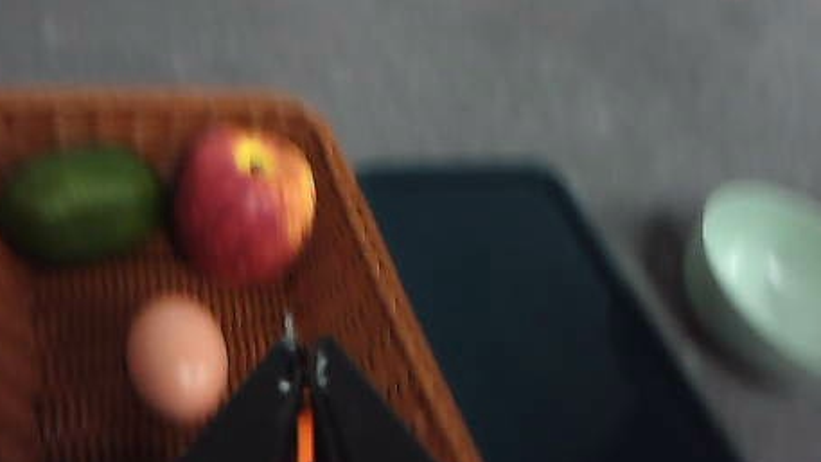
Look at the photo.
Input: To drag a cursor across this photo from the apple to the dark green avocado-like fruit located at (x=78, y=202), which way would you move the mouse, left or right?
Output: left
Input: Horizontally in the camera view, the space between the apple and the dark green avocado-like fruit located at (x=78, y=202) lies on which side of the apple, right or left?
Output: left
Input: Which side, left or right, should the arm veer to avoid clipping the egg located at (x=176, y=358)?
Output: right
Input: To crop the apple out of the photo while keeping the egg located at (x=176, y=358), which edge should you trim from: top or bottom?
Output: top
